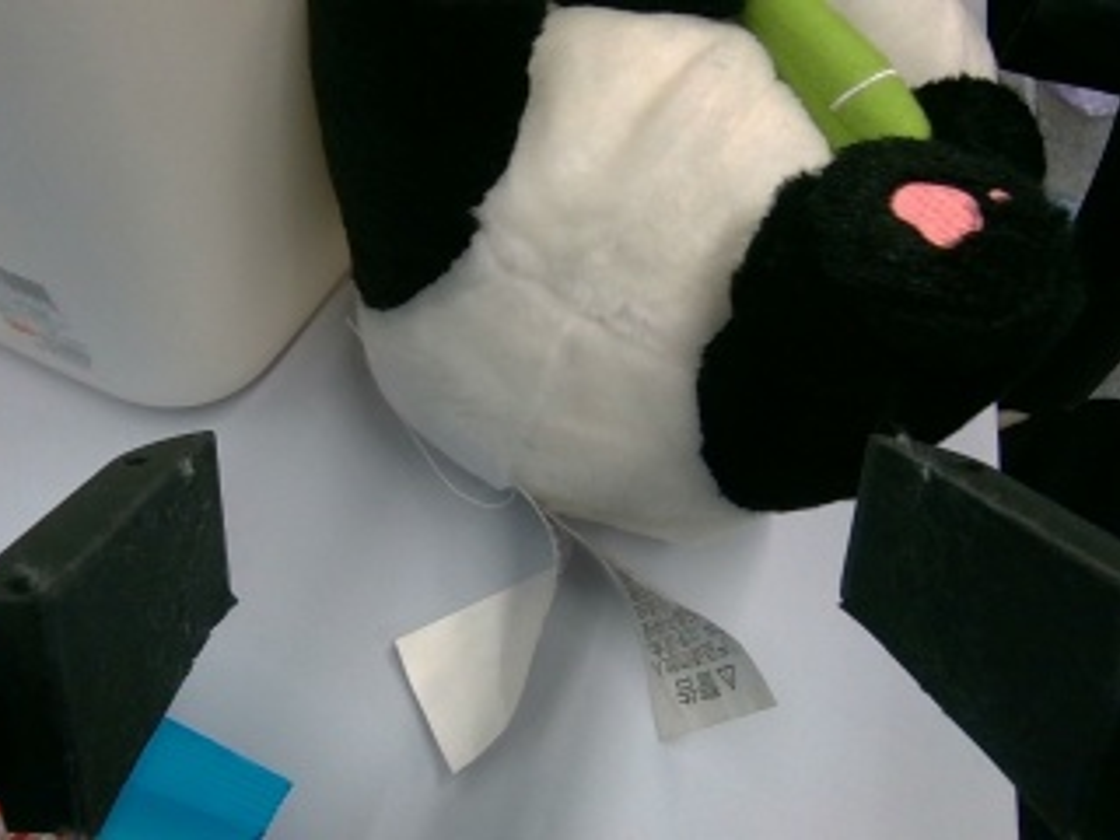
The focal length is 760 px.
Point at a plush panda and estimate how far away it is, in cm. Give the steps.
Position in the image: (694, 288)
Opposite edges: (355, 269), (1069, 269)
Apparent size = 1069 - 355 = 714 px
Real size ≈ 12.9 cm
Distance from the camera = focal length · real size / apparent size = 760 · 12.9 / 714 = 13.7 cm
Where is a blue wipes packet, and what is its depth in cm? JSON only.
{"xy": [197, 796], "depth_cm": 14.6}
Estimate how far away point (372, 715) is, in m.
0.188
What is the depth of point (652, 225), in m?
0.146
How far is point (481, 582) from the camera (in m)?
0.208
